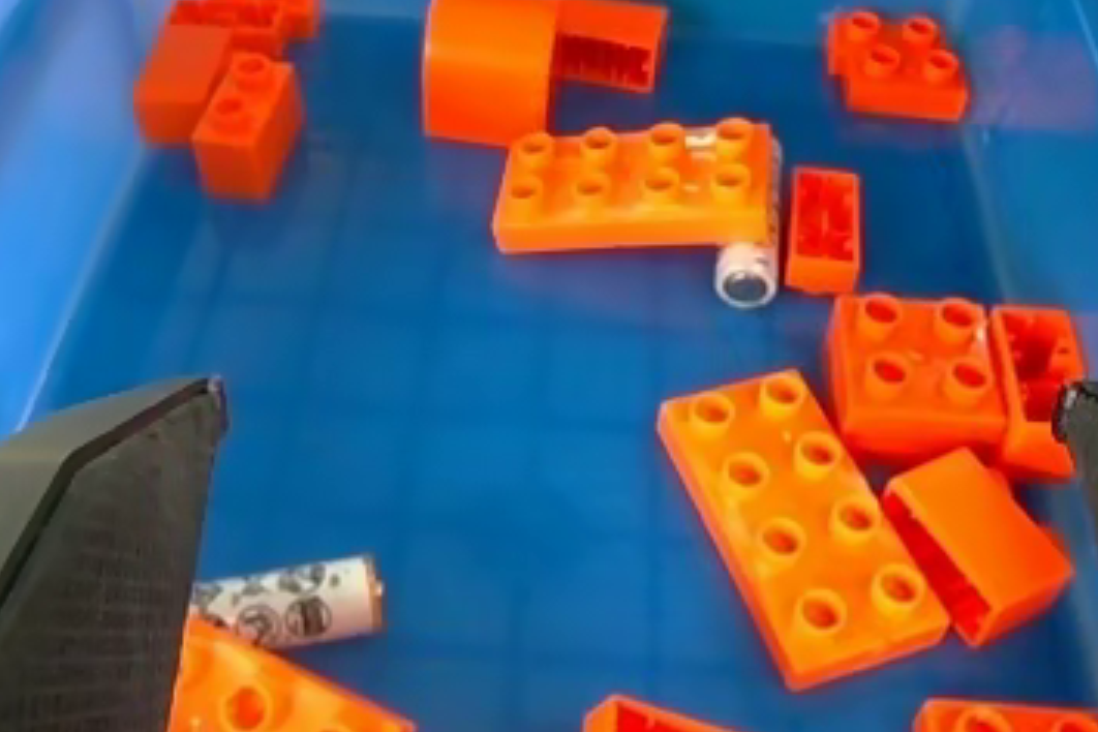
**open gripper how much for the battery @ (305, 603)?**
1.3 centimetres

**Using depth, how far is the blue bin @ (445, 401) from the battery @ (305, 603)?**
5.6 centimetres

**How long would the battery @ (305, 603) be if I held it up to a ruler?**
2.8 centimetres

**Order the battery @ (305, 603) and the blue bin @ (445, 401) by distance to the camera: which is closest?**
The battery

